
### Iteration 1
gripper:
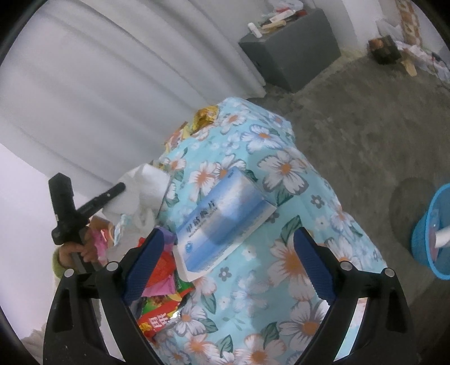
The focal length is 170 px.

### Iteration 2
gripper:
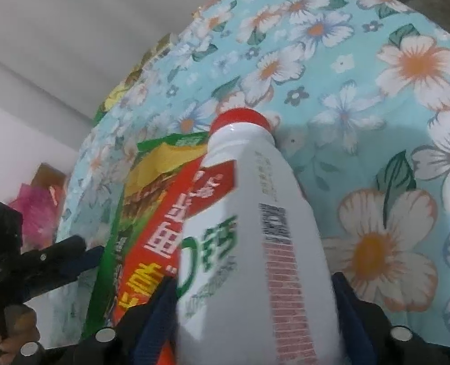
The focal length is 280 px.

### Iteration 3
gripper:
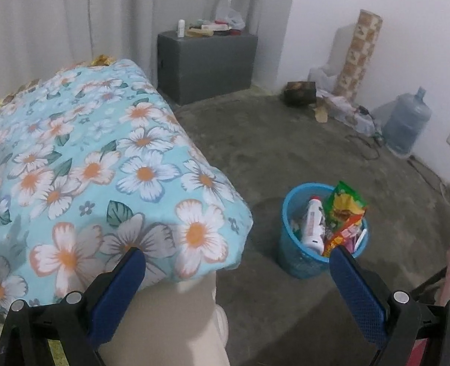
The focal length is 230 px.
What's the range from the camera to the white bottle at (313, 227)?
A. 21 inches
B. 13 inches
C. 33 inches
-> A. 21 inches
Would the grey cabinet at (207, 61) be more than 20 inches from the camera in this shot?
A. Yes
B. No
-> A. Yes
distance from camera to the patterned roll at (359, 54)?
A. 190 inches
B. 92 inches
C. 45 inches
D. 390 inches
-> C. 45 inches
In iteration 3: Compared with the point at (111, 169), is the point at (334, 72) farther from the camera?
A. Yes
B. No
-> A. Yes
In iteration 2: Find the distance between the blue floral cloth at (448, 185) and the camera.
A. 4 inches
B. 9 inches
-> A. 4 inches
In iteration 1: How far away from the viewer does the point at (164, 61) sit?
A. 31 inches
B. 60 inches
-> A. 31 inches
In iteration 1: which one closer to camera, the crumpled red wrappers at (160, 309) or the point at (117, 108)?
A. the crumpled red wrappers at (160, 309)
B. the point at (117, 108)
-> A. the crumpled red wrappers at (160, 309)
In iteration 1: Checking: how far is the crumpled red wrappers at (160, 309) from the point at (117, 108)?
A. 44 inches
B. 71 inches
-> A. 44 inches
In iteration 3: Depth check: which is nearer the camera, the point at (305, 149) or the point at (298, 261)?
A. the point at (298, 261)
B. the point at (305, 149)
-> A. the point at (298, 261)
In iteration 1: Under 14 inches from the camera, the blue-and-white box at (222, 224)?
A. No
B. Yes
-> B. Yes
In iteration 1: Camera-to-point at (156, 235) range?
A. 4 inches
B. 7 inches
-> A. 4 inches
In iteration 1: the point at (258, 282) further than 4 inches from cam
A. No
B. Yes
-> B. Yes
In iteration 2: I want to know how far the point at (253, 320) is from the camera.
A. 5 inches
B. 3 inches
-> B. 3 inches
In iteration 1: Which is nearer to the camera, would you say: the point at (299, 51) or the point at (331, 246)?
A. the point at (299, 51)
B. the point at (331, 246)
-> B. the point at (331, 246)
